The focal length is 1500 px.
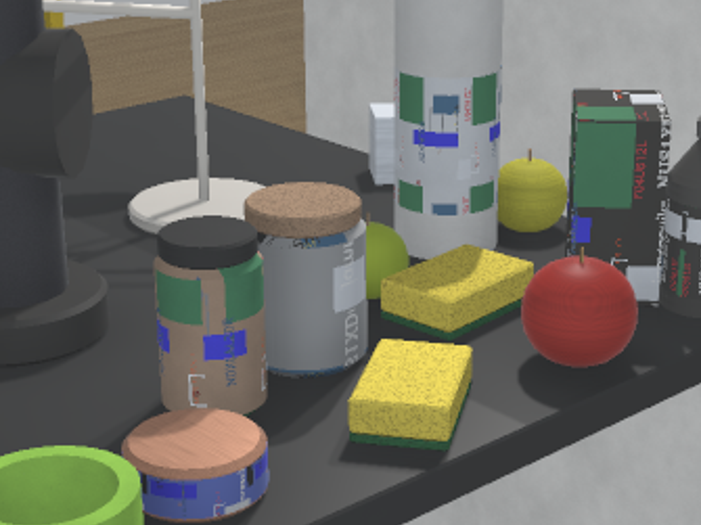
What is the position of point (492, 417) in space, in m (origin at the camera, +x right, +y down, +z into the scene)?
(0.093, 0.101, 0.980)

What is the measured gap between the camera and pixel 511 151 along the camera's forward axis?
1655 mm

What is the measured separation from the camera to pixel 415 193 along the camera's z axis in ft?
4.067

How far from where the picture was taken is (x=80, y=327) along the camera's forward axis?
1.075m

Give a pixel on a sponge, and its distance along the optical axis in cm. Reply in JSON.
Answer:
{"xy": [455, 291], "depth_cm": 110.0}

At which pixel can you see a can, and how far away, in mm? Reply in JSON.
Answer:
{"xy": [197, 465], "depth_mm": 850}

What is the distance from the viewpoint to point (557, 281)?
3.350 feet

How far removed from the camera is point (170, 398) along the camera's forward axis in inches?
38.40

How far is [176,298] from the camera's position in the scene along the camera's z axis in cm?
94.3

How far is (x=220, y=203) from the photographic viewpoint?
135.0cm

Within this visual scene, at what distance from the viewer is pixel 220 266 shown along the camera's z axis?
0.935 m

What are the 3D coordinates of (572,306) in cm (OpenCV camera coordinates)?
(15.0, 3.0, 101.0)
